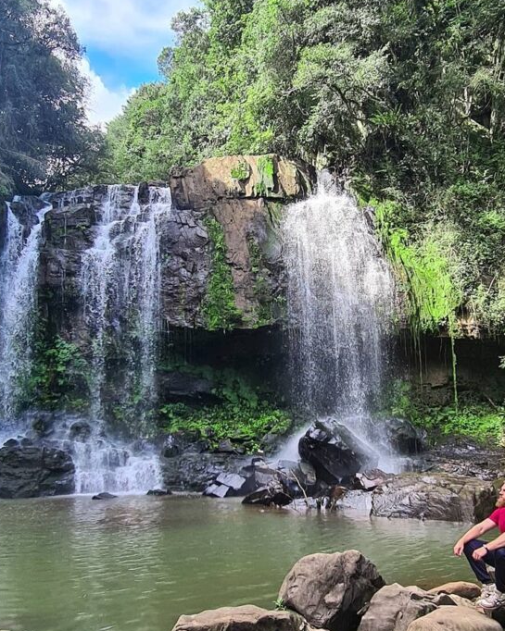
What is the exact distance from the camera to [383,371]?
17.6 m

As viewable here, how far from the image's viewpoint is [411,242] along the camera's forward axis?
18566mm

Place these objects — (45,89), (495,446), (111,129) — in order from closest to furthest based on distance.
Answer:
(495,446) → (45,89) → (111,129)

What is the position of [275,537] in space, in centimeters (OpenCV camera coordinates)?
(35, 337, 859)

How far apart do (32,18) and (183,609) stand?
24462 mm

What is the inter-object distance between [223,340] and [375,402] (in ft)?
16.5

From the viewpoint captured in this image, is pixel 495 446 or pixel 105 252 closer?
pixel 495 446

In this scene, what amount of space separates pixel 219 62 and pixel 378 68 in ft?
38.7

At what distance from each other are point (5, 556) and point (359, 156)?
1745 cm

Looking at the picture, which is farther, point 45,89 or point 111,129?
point 111,129

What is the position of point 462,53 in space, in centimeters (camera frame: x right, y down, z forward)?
(708, -884, 1962)

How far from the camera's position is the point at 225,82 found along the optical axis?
2701cm

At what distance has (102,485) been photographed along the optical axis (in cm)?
1512

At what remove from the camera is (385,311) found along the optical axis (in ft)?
57.2

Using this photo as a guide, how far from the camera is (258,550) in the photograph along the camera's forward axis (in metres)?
7.68

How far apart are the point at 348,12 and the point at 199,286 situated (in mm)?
11267

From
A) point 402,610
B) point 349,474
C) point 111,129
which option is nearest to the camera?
point 402,610

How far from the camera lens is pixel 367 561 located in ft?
16.9

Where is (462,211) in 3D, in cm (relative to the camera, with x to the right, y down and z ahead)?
(672, -332, 1845)

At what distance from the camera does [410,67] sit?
2042 centimetres

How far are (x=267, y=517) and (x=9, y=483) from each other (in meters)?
7.34

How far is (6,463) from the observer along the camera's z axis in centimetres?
1440

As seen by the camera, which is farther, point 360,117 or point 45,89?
point 45,89
